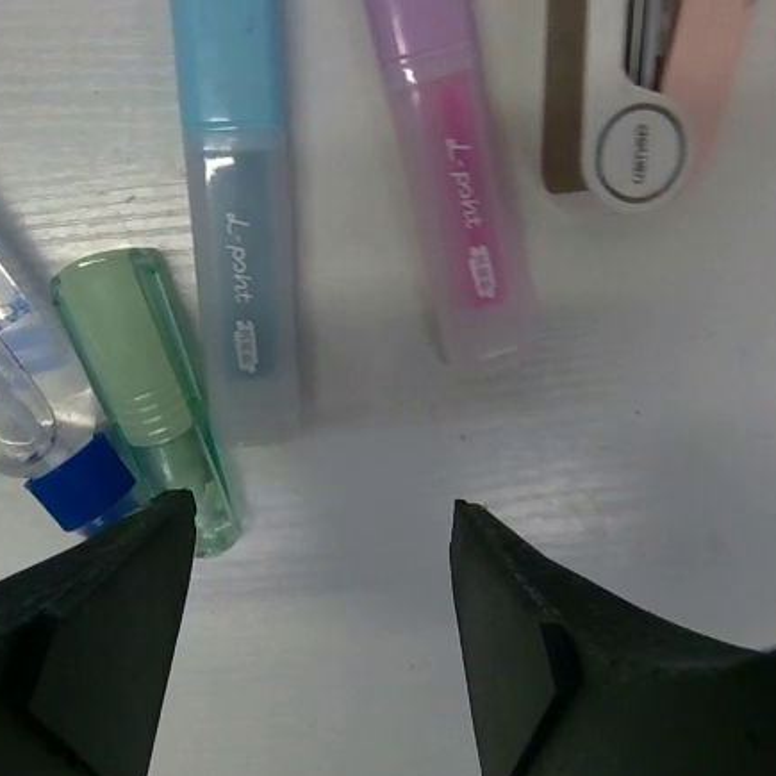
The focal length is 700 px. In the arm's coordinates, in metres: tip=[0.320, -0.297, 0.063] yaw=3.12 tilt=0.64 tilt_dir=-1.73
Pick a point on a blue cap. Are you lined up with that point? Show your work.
Blue cap: at (79, 491)
Going straight down, the gripper lands at: (308, 451)
Offset right in the image ≈ -0.058 m
Offset up in the image ≈ -0.004 m
Image right, in the arm's axes = (cos(yaw), sin(yaw)) = (cos(3.12), sin(3.12)) = (-1.000, 0.022)
Image up, in the arm's axes = (-sin(yaw), cos(yaw)) = (-0.022, -1.000)
Move = offset right × image right + offset up × image up = -0.058 × (-1.000, 0.022) + (-0.004) × (-0.022, -1.000) = (0.058, 0.003) m
Target = tip + move = (0.320, -0.297) + (0.058, 0.003) = (0.378, -0.294) m
Length of the move = √(0.058² + 0.003²) = 0.058 m
Lined up (within 0.02 m)? 0.058 ≥ 0.02, so no
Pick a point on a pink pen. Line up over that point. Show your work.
Pink pen: at (427, 49)
Going straight down, the gripper lands at: (308, 451)
Offset right in the image ≈ 0.027 m
Offset up in the image ≈ 0.098 m
Image right, in the arm's axes = (cos(yaw), sin(yaw)) = (cos(3.12), sin(3.12)) = (-1.000, 0.022)
Image up, in the arm's axes = (-sin(yaw), cos(yaw)) = (-0.022, -1.000)
Move = offset right × image right + offset up × image up = 0.027 × (-1.000, 0.022) + 0.098 × (-0.022, -1.000) = (-0.029, -0.097) m
Target = tip + move = (0.320, -0.297) + (-0.029, -0.097) = (0.291, -0.394) m
Length of the move = √((-0.029)² + (-0.097)²) = 0.101 m
Lined up before the move (within 0.02 m)? 0.101 ≥ 0.02, so no
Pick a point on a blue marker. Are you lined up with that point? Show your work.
Blue marker: at (229, 40)
Going straight down, the gripper lands at: (308, 451)
Offset right in the image ≈ -0.017 m
Offset up in the image ≈ 0.099 m
Image right, in the arm's axes = (cos(yaw), sin(yaw)) = (cos(3.12), sin(3.12)) = (-1.000, 0.022)
Image up, in the arm's axes = (-sin(yaw), cos(yaw)) = (-0.022, -1.000)
Move = offset right × image right + offset up × image up = -0.017 × (-1.000, 0.022) + 0.099 × (-0.022, -1.000) = (0.015, -0.099) m
Target = tip + move = (0.320, -0.297) + (0.015, -0.099) = (0.335, -0.396) m
Length of the move = √(0.015² + (-0.099)²) = 0.100 m
Lined up (within 0.02 m)? 0.100 ≥ 0.02, so no
